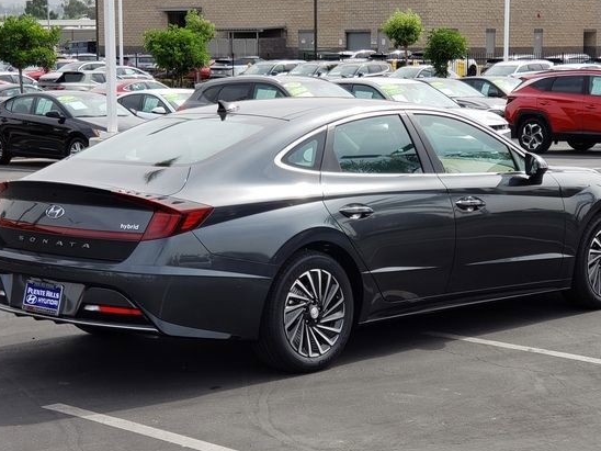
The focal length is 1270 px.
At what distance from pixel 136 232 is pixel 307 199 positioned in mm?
1073

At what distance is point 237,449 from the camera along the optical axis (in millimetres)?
5954

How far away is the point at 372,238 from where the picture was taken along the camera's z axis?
25.1 ft

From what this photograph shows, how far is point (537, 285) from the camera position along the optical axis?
8.81 m

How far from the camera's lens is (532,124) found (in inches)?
1062

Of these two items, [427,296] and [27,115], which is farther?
[27,115]

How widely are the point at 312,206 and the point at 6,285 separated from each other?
1.82 metres

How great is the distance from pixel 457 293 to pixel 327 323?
1.17 m

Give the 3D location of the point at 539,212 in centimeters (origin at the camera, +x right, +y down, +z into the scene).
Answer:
(164, -9, 872)

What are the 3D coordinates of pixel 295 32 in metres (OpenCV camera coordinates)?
(-0.31, -11.99, 78.81)

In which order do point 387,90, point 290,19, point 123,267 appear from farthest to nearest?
point 290,19 > point 387,90 > point 123,267

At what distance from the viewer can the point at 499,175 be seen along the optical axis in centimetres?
856

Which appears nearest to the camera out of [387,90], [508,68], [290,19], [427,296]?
[427,296]

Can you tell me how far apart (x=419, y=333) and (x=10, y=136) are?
17.2m

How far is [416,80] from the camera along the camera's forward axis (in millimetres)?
25229

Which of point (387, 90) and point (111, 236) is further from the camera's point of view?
point (387, 90)

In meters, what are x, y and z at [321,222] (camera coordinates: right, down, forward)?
(0.12, -0.02, 7.35)

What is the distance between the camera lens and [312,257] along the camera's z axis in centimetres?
732

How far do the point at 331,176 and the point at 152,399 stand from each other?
68.8 inches

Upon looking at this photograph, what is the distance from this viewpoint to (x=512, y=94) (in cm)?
2736

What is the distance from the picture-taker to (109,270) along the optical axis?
6.83 meters

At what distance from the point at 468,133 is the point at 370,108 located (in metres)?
0.85

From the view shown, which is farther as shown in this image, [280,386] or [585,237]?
[585,237]
